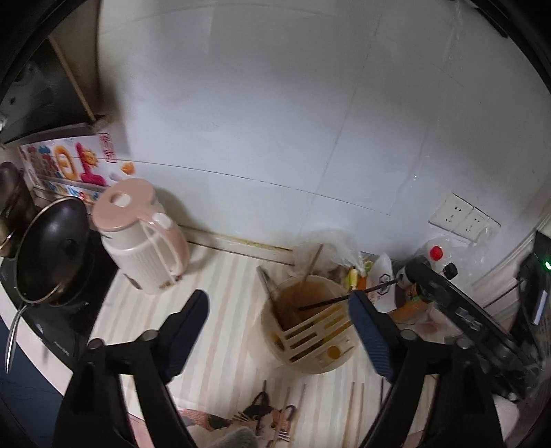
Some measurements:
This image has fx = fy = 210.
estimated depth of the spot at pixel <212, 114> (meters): 0.275
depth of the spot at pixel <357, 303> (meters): 0.103
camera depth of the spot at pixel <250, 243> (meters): 0.508
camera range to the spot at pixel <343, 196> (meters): 0.363
